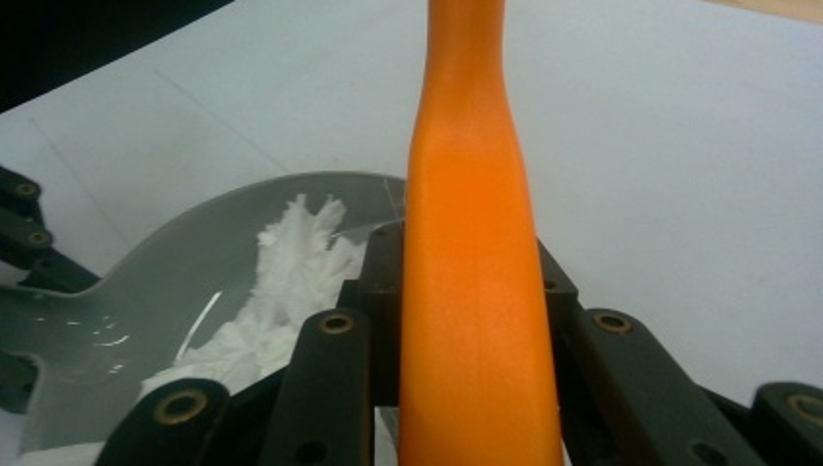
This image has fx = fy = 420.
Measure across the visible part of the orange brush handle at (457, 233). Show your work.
Actual size ~ 2.4 cm
Edges: (406, 233), (534, 233)
Size in pixels = 534 - 406 = 128 px
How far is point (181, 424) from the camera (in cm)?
5.4
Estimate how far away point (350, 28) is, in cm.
34.1
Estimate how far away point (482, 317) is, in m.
0.07
